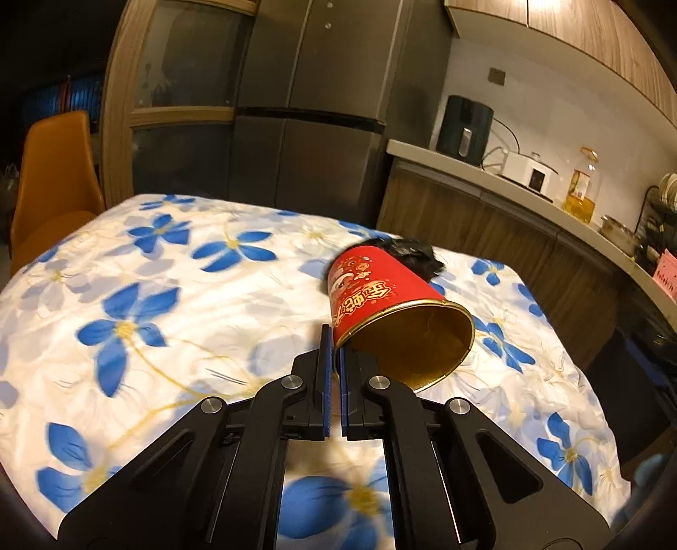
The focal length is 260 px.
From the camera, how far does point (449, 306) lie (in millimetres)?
105

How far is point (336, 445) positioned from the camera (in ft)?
0.403

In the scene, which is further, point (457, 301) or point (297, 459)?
point (457, 301)

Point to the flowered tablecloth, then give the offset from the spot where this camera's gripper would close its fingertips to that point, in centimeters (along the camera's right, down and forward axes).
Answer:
[169, 296], offset (-14.4, -1.1, 5.9)

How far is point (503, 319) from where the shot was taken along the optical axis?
0.953ft

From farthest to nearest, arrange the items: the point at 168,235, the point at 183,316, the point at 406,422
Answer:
the point at 168,235 > the point at 183,316 > the point at 406,422

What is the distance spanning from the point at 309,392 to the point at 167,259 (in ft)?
0.768

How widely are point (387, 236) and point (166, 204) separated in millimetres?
387

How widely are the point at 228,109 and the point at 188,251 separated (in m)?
1.074

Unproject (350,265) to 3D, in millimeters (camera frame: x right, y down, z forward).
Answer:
(9, -2, 154)

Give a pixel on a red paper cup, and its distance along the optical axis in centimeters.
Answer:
(377, 292), 11.6 centimeters

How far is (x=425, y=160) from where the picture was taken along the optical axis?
739mm

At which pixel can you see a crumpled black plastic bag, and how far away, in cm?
(417, 254), 22.9 cm

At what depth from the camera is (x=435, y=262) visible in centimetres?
22.2

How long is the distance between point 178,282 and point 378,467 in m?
0.220

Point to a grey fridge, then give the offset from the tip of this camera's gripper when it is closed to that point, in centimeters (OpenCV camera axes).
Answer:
(313, 106), offset (-7.3, -58.4, 61.4)

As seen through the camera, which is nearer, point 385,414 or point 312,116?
point 385,414

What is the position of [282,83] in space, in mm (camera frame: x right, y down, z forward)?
(-201, -698, 771)

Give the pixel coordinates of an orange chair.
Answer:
(55, 178)

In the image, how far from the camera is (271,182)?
0.965 metres

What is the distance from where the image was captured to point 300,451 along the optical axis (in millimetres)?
116

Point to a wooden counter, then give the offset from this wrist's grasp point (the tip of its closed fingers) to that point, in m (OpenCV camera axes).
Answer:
(508, 199), offset (0.532, -0.250, 0.514)

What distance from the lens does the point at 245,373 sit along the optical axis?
0.153m
